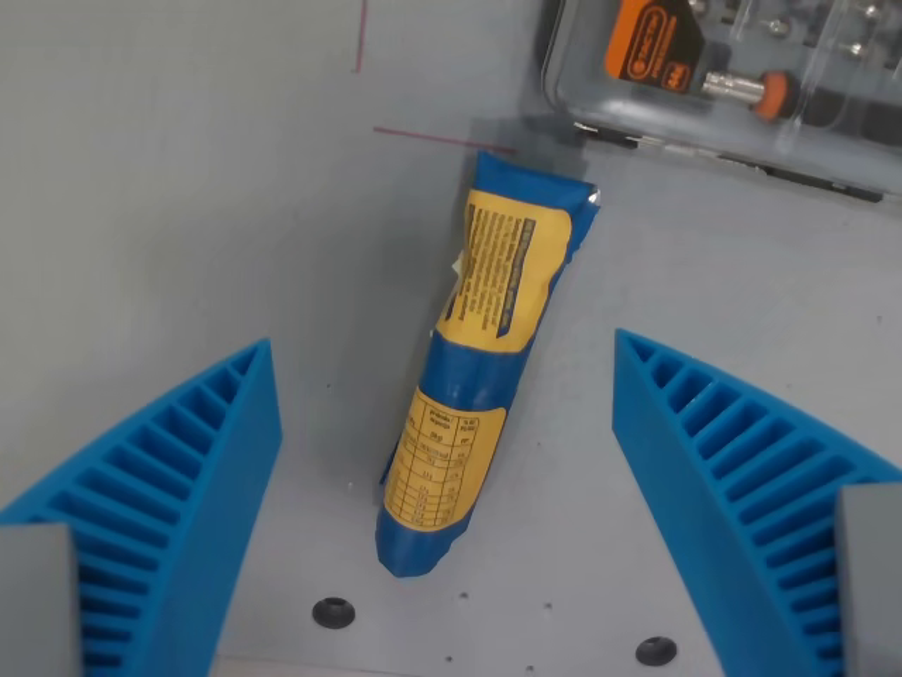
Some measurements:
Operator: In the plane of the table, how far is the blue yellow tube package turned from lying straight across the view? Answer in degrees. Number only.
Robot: 74
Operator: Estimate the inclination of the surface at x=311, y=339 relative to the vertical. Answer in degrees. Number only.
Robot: 90
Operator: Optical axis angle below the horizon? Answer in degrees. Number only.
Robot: 64
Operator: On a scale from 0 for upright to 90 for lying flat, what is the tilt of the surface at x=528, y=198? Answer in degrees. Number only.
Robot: 60
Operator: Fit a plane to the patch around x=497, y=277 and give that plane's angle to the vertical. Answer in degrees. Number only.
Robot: 84
